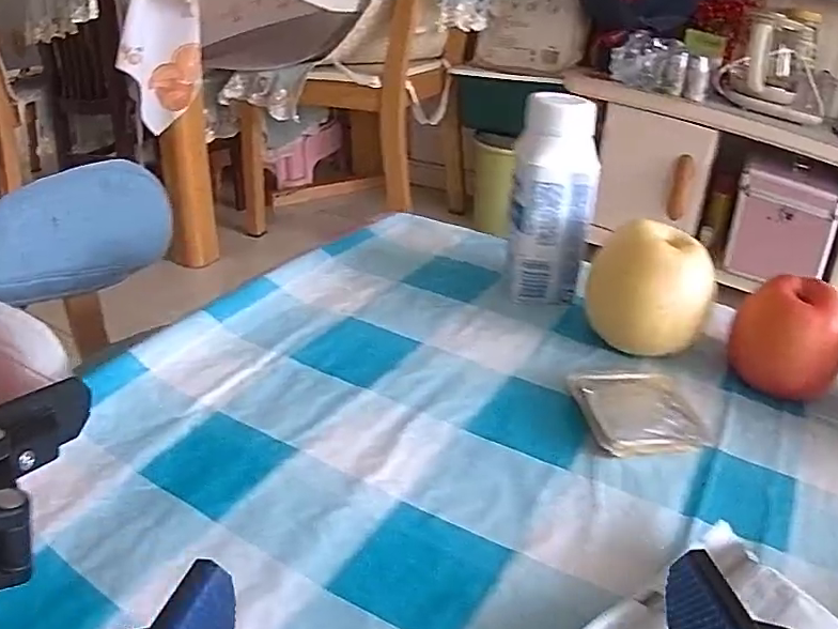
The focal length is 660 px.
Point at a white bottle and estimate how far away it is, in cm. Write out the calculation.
Location: (556, 173)
Edges: (512, 195), (593, 201)
Apparent span = √((593 - 512)² + (201 - 195)²) = 81 px
Actual span ≈ 5.0 cm
Distance = focal length × actual span / apparent span = 660 × 5.0 / 81 = 40.7 cm
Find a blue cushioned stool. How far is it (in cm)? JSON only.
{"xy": [70, 235], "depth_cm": 59.4}
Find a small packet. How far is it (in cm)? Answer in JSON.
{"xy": [639, 414], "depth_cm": 32.2}
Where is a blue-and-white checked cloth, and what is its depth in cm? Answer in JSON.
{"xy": [366, 433], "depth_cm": 31.3}
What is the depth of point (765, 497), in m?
0.289
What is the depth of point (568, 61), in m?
1.357
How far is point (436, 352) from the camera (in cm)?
37.4
